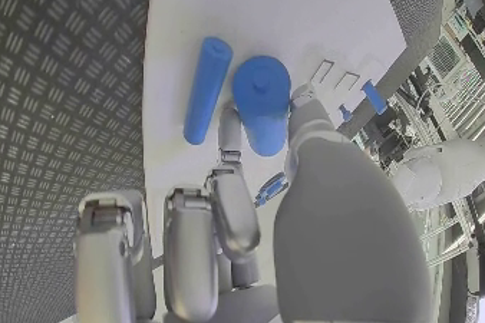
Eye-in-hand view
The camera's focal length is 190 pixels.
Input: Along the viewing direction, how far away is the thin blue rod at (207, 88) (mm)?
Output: Roughly 85 millimetres.
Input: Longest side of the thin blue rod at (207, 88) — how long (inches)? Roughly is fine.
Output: Roughly 2 inches at its longest.
